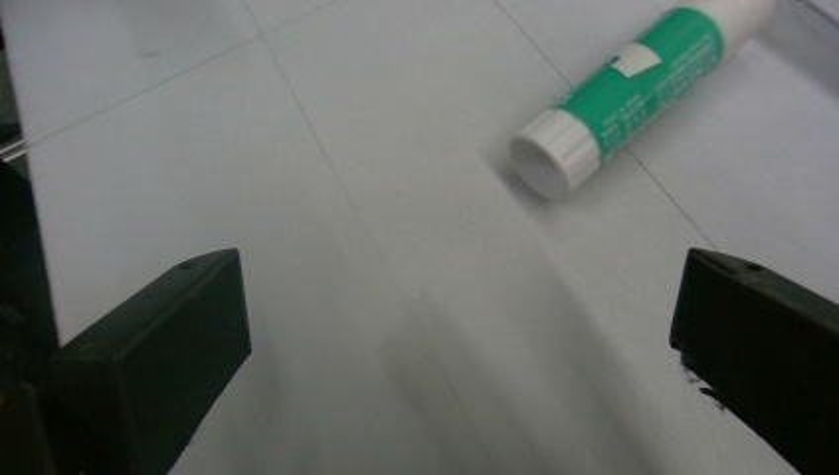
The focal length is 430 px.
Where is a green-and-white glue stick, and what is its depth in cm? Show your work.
Location: (568, 141)
Edges: (619, 54), (664, 109)
Apparent size = √((664 - 619)² + (109 - 54)²) = 71 px
Physical size ≈ 2.2 cm
Depth = focal length × physical size / apparent size = 430 × 2.2 / 71 = 13.3 cm
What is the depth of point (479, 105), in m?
0.162
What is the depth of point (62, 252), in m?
0.156
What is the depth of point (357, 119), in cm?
16.5
